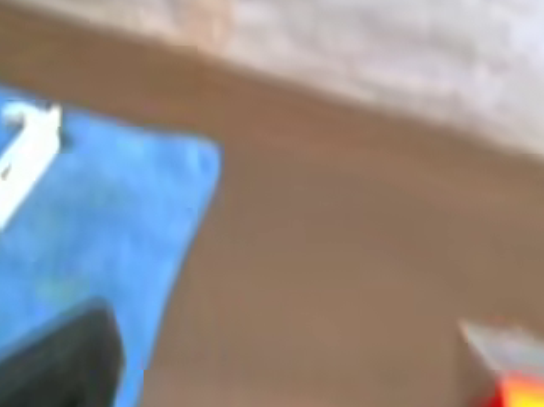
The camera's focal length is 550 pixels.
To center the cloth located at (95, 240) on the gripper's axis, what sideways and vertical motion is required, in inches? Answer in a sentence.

It's 8.8 in left and 7.8 in down in the gripper's frame.

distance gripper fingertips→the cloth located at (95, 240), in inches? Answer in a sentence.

Distance is 15.9 in.

